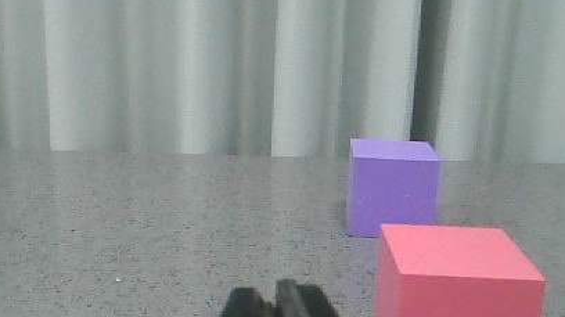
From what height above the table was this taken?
17.4 cm
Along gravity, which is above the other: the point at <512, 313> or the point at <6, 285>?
the point at <512, 313>
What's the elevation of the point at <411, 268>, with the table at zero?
6.1 cm
